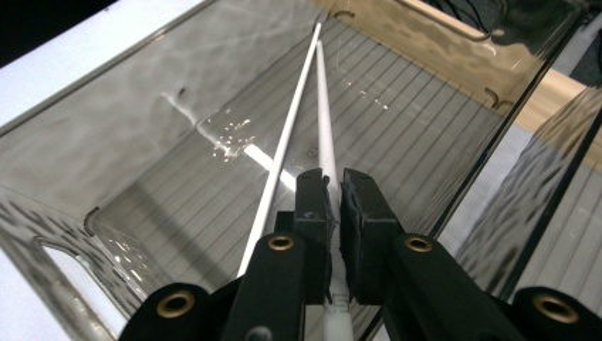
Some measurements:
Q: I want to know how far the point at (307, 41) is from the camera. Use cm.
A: It's about 24.9 cm away.
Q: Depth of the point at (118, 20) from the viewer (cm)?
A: I'd estimate 26.5 cm.
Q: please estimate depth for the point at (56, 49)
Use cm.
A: Roughly 25.0 cm.
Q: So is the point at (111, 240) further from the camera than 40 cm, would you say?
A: no
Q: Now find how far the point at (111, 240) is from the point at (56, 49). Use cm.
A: It comes to 17.9 cm.
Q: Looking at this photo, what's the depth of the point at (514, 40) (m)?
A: Its depth is about 0.195 m.
